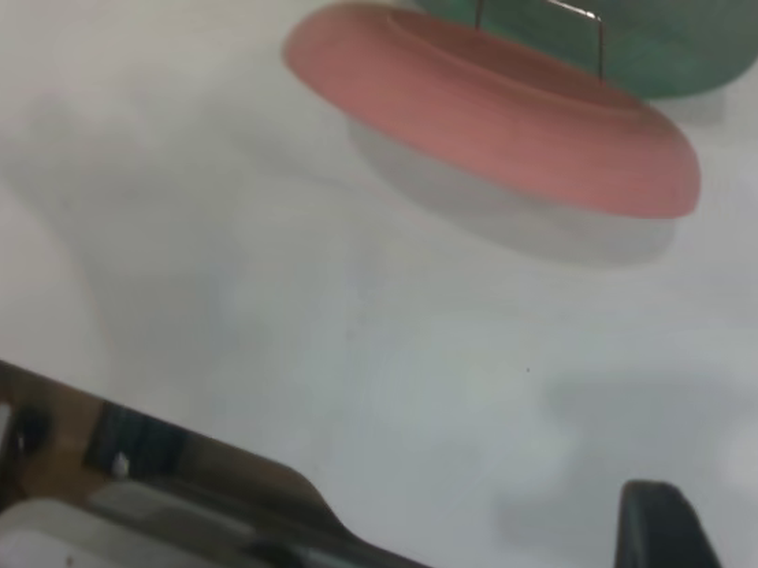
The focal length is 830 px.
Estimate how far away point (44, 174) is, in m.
0.520
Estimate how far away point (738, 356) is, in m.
0.472
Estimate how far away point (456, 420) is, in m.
0.486
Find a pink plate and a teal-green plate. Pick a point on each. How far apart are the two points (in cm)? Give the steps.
Pink plate: pixel (483, 103), depth ≈ 31.2 cm
Teal-green plate: pixel (669, 48), depth ≈ 41.8 cm
Offset in the image plane ≈ 11.5 cm
Depth offset = 41.8 − 31.2 = 10.6 cm
Total distance = √(offset in the image plane² + depth offset²) = √(11.5² + 10.6²) = 15.6 cm
